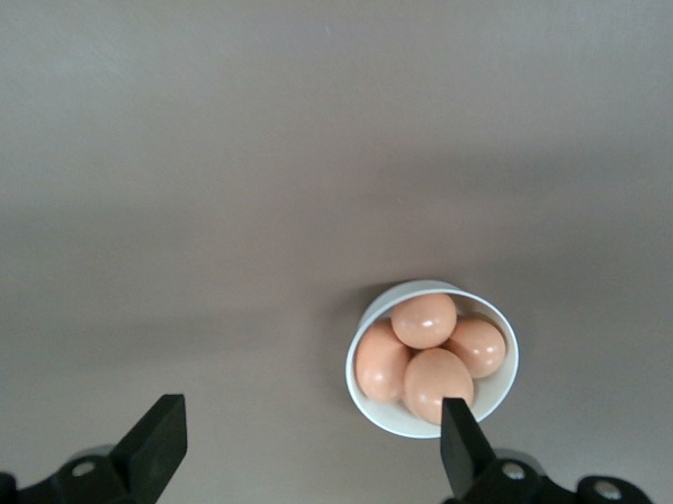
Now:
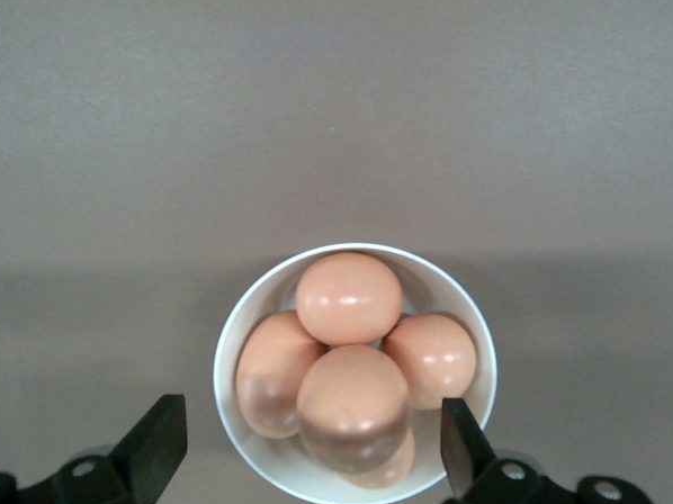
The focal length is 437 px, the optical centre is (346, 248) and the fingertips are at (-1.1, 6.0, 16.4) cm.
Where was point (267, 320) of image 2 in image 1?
[371, 331]
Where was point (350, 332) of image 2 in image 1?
[429, 341]
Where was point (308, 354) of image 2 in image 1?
[403, 354]
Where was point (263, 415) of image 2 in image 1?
[377, 390]
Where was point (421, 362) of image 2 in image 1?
[472, 353]
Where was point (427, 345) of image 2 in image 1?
[475, 343]
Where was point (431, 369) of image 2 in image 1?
[479, 357]
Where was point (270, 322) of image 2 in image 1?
[374, 332]
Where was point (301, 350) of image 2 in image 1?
[398, 351]
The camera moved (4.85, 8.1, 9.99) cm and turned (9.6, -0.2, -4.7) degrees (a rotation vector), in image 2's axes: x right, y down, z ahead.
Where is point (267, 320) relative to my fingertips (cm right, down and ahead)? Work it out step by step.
In image 1: (371, 331)
Lens distortion: small
Corrected for the turn = (371, 331) rotated by (-9.6, 0.2, 4.7) degrees = (363, 412)
Disparity in x = 363 - 267 = 96 px
Pixels from centre = 363 - 346 = 17 px
Depth = (focal length × move right - pixels from centre × move ahead) / disparity = (437 × 4.85 - 17 × 9.99) / 96 = (2119.45 - 169.83) / 96 = 1949.62 / 96 = 20.3 cm
Right of the camera = (x - centre x) × depth / focal length = (267 - 346) × 20.3 / 437 = -3.7 cm
Down from the camera = (y - centre y) × depth / focal length = (320 - 248) × 20.3 / 437 = 3.3 cm
Offset = (right, down, depth) - fingertips = (-3.7, 3.3, 20.3) - (-1.1, 6.0, 16.4) = (-2.6, -2.7, 3.9) cm
Would closing now pinch that exact spot? no
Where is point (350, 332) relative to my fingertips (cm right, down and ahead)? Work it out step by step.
In image 1: (429, 341)
Lens distortion: small
Corrected for the turn = (429, 341) rotated by (-9.6, 0.2, 4.7) degrees = (424, 428)
Disparity in y = 428 - 332 = 96 px
Pixels from centre = 428 - 248 = 180 px
Depth = (focal length × move down - pixels from centre × move ahead) / disparity = (437 × 8.1 - 180 × 9.99) / 96 = (3539.7 - 1798.2) / 96 = 1741.5 / 96 = 18.1 cm
Right of the camera = (x - centre x) × depth / focal length = (350 - 346) × 18.1 / 437 = 0.2 cm
Down from the camera = (y - centre y) × depth / focal length = (332 - 248) × 18.1 / 437 = 3.5 cm
Offset = (right, down, depth) - fingertips = (0.2, 3.5, 18.1) - (-1.1, 6.0, 16.4) = (1.3, -2.5, 1.7) cm
Would closing now pinch that exact spot? no
